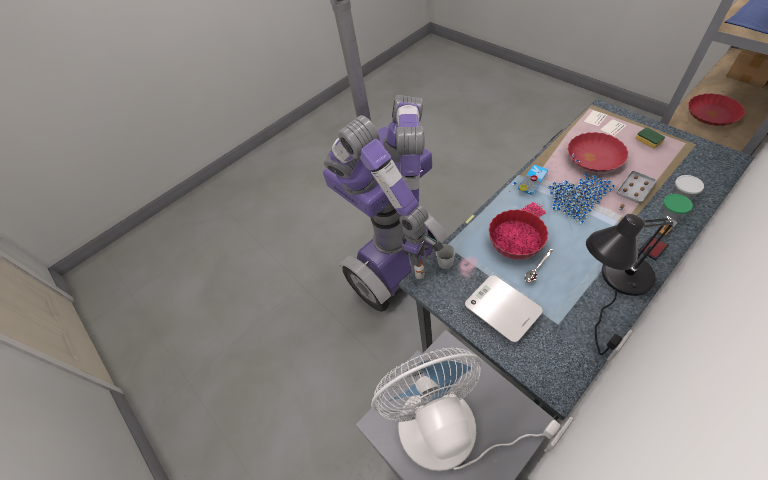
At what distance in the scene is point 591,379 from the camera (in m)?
1.258

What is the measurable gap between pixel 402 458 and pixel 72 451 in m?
1.283

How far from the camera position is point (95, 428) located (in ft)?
5.727

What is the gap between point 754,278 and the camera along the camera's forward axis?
31.6 cm

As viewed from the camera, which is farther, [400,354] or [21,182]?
[21,182]

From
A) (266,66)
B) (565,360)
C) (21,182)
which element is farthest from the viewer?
(266,66)

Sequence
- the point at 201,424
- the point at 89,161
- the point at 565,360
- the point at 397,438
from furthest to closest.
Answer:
the point at 89,161
the point at 201,424
the point at 565,360
the point at 397,438

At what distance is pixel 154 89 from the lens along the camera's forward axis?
2.581m

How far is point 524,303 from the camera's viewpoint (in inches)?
55.66

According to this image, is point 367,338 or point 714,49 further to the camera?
point 714,49

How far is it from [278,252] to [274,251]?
31mm

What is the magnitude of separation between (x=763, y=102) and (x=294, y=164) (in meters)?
2.855

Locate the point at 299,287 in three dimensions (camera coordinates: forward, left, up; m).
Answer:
(2.482, 0.517, -0.291)

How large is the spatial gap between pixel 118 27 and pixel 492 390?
2675mm

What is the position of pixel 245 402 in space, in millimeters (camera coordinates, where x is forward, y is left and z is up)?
(2107, 719, -844)

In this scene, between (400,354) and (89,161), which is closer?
(400,354)

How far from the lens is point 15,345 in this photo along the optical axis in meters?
1.663

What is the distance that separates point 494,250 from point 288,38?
2.418m

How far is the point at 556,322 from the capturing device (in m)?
1.378

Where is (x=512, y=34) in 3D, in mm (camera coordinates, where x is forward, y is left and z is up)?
(3433, -1087, 1739)

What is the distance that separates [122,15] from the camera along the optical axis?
7.435 feet

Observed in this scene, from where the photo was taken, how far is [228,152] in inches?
125.51

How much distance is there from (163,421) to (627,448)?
236.2 centimetres
